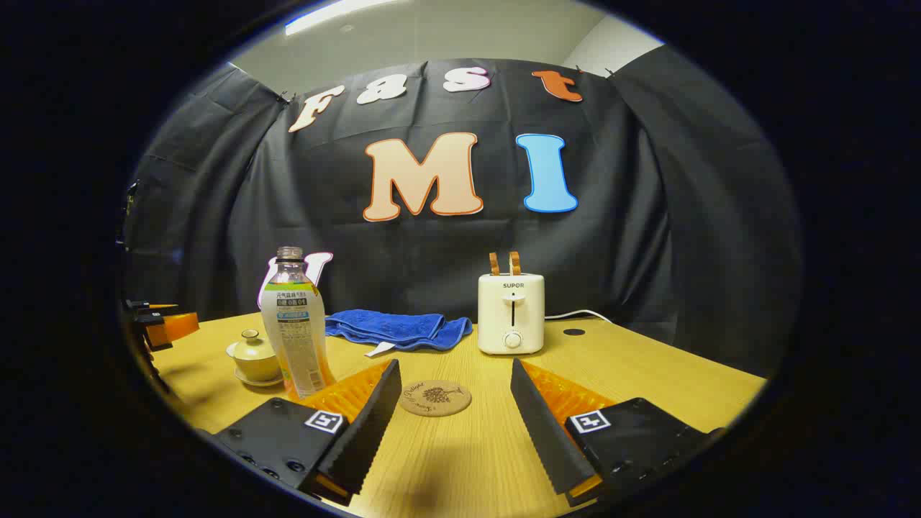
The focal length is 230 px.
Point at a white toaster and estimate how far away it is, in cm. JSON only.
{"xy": [509, 293], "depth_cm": 40.2}
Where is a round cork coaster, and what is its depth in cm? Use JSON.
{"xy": [436, 398], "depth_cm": 27.0}
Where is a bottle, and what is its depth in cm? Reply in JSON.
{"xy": [292, 301], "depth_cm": 17.0}
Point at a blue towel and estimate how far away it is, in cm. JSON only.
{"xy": [363, 326], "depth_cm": 54.8}
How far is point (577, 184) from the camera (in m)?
0.649
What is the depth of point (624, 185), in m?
0.614
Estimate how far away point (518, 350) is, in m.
0.402
